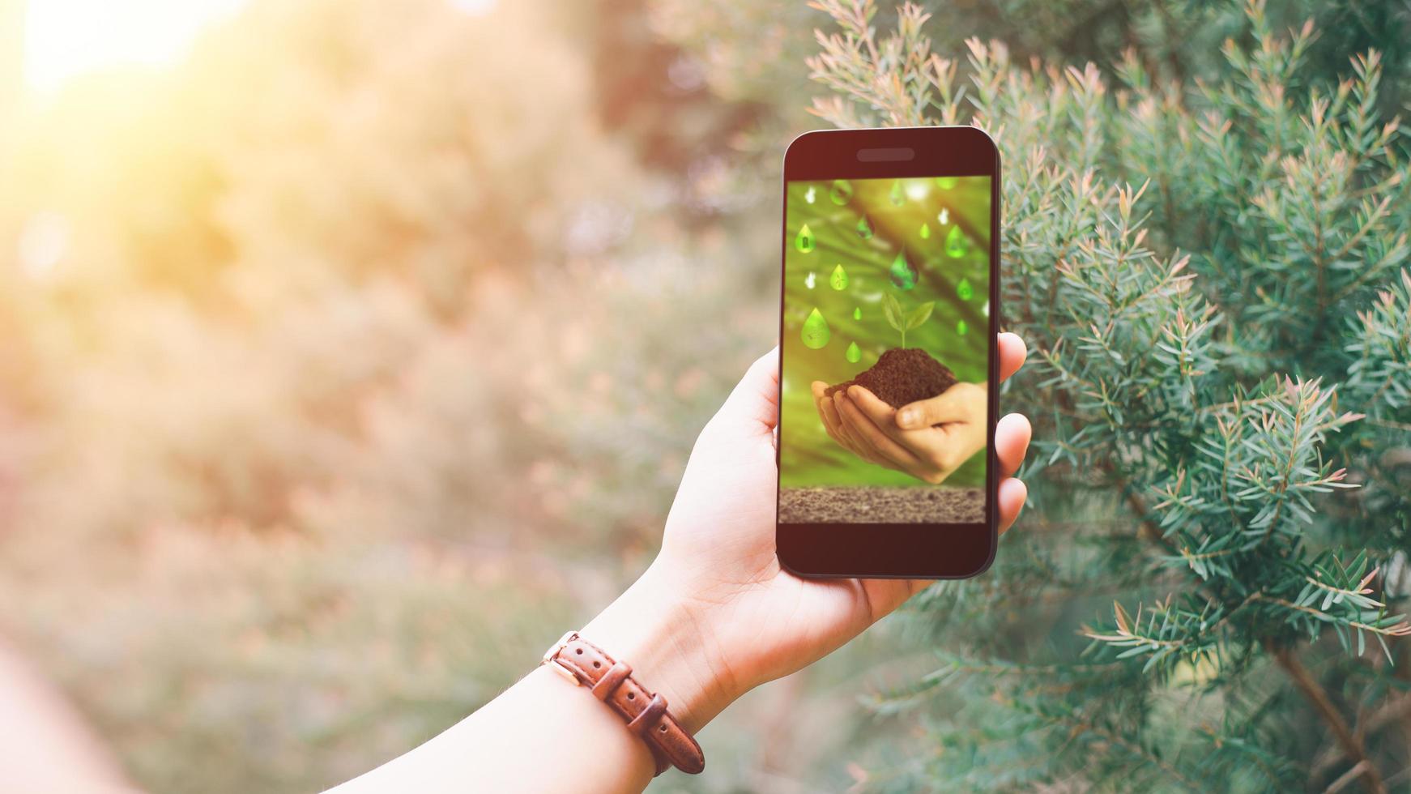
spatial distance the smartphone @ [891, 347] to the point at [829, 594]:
85 millimetres
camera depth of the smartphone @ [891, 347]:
324 millimetres
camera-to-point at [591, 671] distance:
331 millimetres
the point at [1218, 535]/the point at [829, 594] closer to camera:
the point at [1218, 535]
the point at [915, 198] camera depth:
321 millimetres
